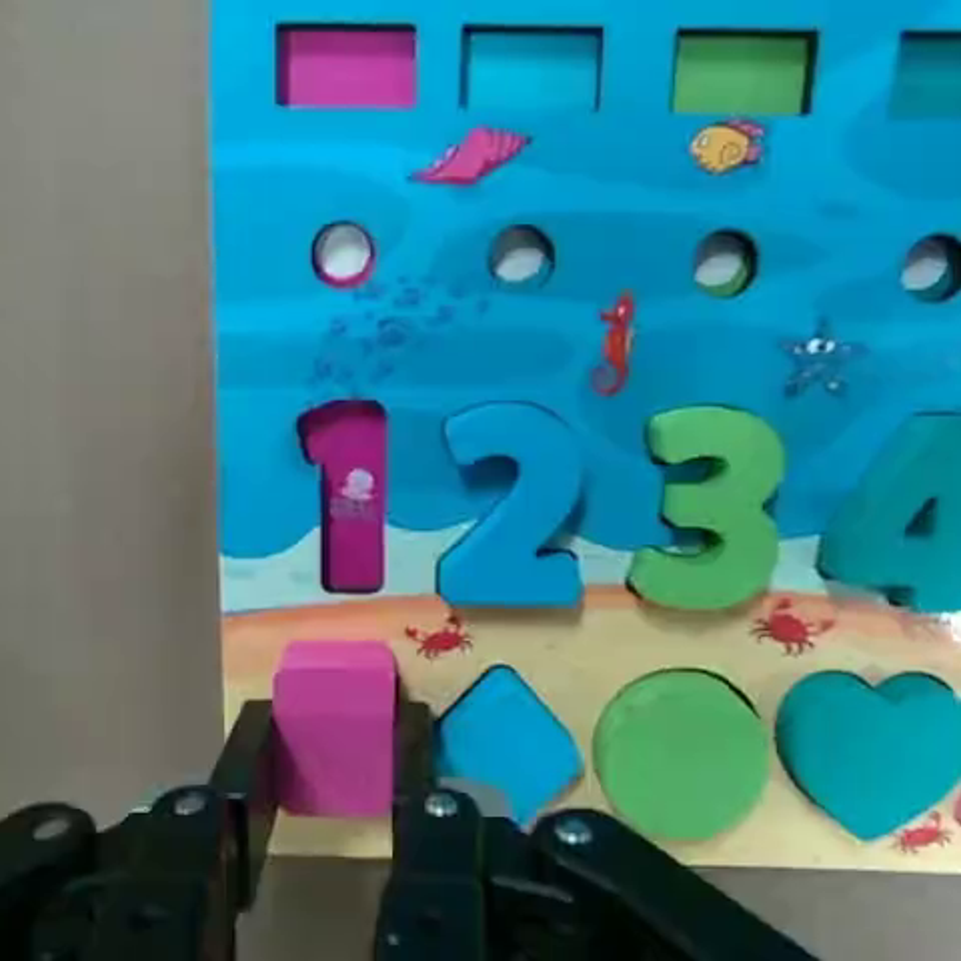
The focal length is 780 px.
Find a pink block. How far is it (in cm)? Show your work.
Position in the image: (333, 699)
Edge pixels: (334, 641), (334, 817)
Apparent size = 817 − 641 = 176 px
Actual size ≈ 3.4 cm
Depth = focal length × actual size ÷ apparent size = 780 × 3.4 ÷ 176 = 15.1 cm
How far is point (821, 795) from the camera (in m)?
0.158
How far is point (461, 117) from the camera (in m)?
0.136
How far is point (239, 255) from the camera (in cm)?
14.1
